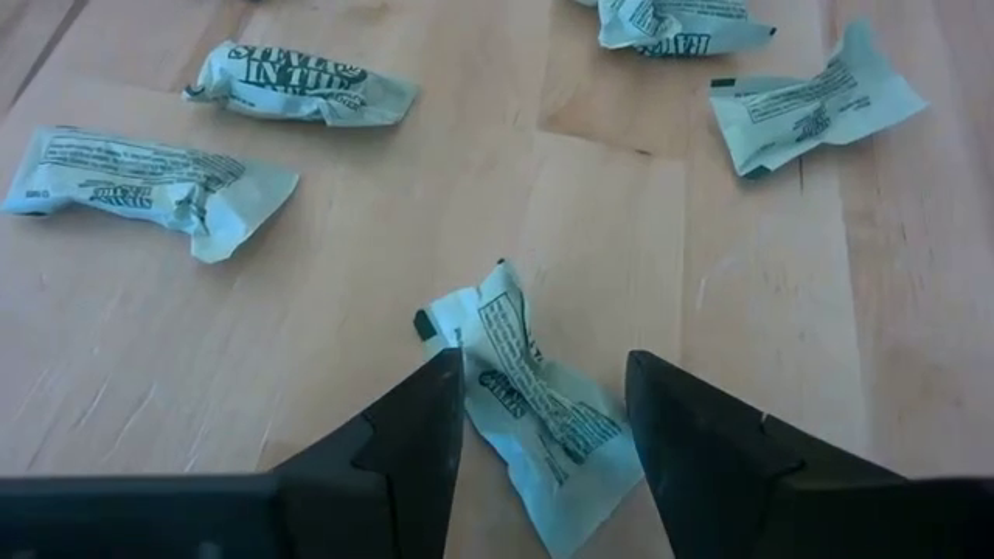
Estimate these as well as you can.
- Someone meant to say 'the right one' of the pale green-and-white wrapper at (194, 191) and the green-and-white packet at (785, 115), as the camera sees them, but said 'the left one' by mistake. Which did they intend, the pale green-and-white wrapper or the green-and-white packet at (785, 115)?
= the green-and-white packet
- Which way would a fan aimed from the pale green-and-white wrapper at the green-and-white packet at (785, 115) push the air, right or left as seen by the camera?
= right
